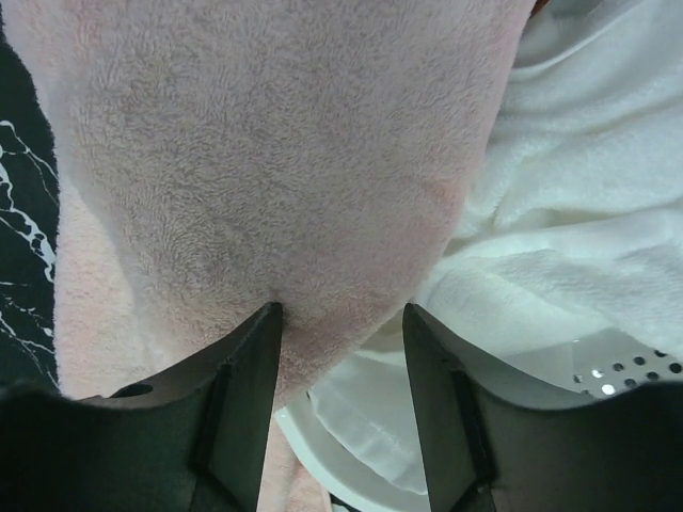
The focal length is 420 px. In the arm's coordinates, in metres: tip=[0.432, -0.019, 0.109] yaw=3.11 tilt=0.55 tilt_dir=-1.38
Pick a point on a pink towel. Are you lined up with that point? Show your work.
Pink towel: at (257, 152)
Going straight down, the gripper lands at: (343, 305)
Offset right in the picture: about -0.029 m
Offset up in the picture: about 0.056 m
Picture right, in the arm's axes = (cos(yaw), sin(yaw)) = (cos(3.11), sin(3.11)) = (-1.000, 0.032)
Picture up, in the arm's axes = (-sin(yaw), cos(yaw)) = (-0.032, -1.000)
Move = offset right * picture right + offset up * picture up = -0.029 * (-1.000, 0.032) + 0.056 * (-0.032, -1.000) = (0.027, -0.057) m
New position = tip + move = (0.432, -0.019) + (0.027, -0.057) = (0.459, -0.076) m
Length of the move = sqrt(0.027^2 + (-0.057)^2) = 0.063 m
Lined up (within 0.02 m)? 0.063 >= 0.02, so no
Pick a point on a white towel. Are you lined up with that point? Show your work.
White towel: at (566, 253)
Going straight down, the gripper lands at: (343, 305)
Offset right in the picture: about 0.086 m
Offset up in the picture: about 0.015 m
Picture right, in the arm's axes = (cos(yaw), sin(yaw)) = (cos(3.11), sin(3.11)) = (-1.000, 0.032)
Picture up, in the arm's axes = (-sin(yaw), cos(yaw)) = (-0.032, -1.000)
Move = offset right * picture right + offset up * picture up = 0.086 * (-1.000, 0.032) + 0.015 * (-0.032, -1.000) = (-0.086, -0.012) m
New position = tip + move = (0.432, -0.019) + (-0.086, -0.012) = (0.346, -0.031) m
Length of the move = sqrt((-0.086)^2 + (-0.012)^2) = 0.087 m
Lined up (within 0.02 m)? 0.087 >= 0.02, so no
